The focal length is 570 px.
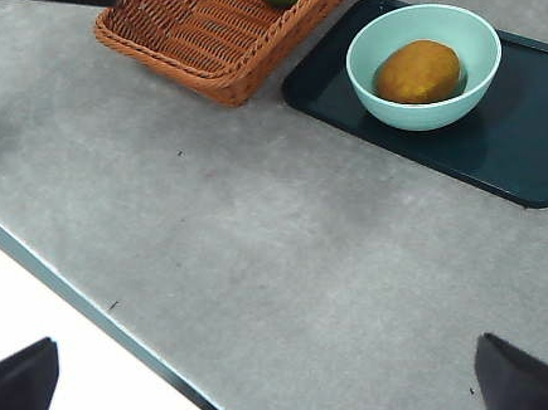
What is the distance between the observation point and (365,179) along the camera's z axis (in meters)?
0.475

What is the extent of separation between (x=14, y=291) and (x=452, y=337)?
1.158ft

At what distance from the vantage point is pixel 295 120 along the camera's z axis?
1.732 feet

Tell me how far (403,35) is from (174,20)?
0.255 metres

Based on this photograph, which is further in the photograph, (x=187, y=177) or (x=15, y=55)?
(x=15, y=55)

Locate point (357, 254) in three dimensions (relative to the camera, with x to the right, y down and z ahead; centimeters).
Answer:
(6.4, 3.8, 43.6)

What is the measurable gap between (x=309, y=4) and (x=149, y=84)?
18.6 cm

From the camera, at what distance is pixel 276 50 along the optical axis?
536 mm

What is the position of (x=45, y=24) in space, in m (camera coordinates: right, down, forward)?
(-0.276, -0.219, 0.692)

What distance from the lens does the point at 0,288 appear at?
0.482 meters

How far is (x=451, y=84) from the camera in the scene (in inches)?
18.33

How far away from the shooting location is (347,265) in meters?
0.432

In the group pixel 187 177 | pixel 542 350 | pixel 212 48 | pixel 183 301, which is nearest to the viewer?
pixel 542 350

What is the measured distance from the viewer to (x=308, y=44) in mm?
582

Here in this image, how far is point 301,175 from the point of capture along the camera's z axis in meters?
0.490

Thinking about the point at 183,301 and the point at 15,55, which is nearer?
the point at 183,301

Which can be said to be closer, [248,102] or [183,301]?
[183,301]

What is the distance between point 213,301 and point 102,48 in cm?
35.7

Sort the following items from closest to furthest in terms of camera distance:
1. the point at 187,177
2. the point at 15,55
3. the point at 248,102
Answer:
the point at 187,177 → the point at 248,102 → the point at 15,55

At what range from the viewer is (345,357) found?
39.2cm

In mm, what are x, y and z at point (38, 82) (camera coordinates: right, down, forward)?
(-261, -136, 632)

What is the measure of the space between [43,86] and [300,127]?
0.992 ft

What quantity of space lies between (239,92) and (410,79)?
0.513ft
